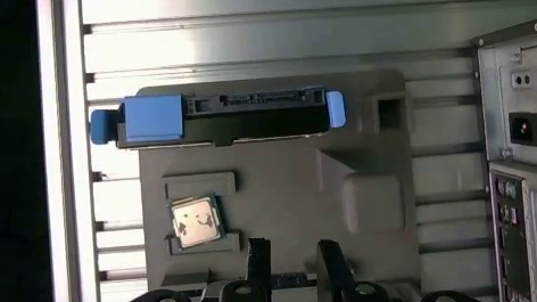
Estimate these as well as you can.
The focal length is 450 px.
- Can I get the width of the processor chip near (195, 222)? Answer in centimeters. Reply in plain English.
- A gripper closing on the processor chip near (195, 222) needs an opening of about 3.4 centimeters.
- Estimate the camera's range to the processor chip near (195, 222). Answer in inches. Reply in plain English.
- The processor chip near (195, 222) sits 13.5 inches from the camera.
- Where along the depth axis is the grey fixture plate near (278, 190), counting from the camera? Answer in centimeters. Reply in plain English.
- In this image, the depth of the grey fixture plate near (278, 190) is roughly 35.8 centimeters.
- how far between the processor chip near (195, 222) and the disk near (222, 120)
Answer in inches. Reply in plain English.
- A straight line from the processor chip near (195, 222) to the disk near (222, 120) would be 6.3 inches long.
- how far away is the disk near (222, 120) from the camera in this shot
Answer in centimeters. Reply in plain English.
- Measured from the camera, the disk near (222, 120) is 21.1 centimeters away.
